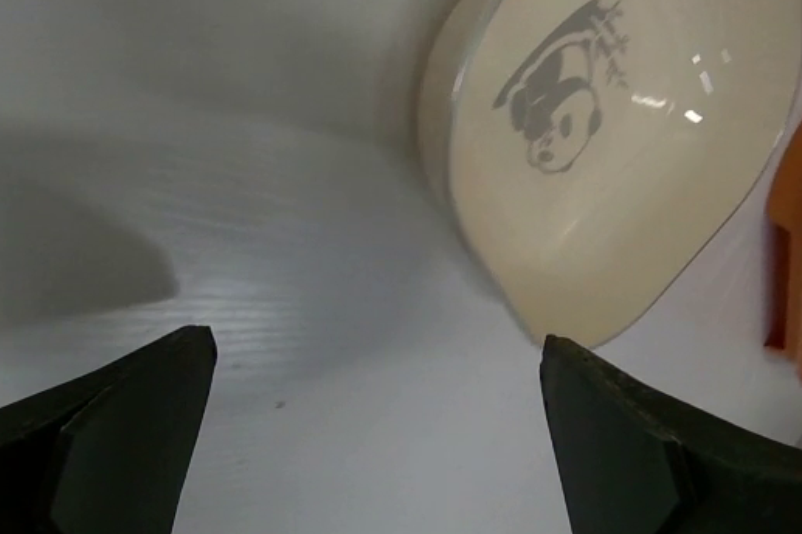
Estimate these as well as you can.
From where this photo was taken, how far away is the cream plate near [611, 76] in millimeters? Answer: In camera coordinates, the cream plate has a depth of 213 millimeters.
Check whether the end effector's approach axis comes within 47 millimeters of the cream plate. Answer: no
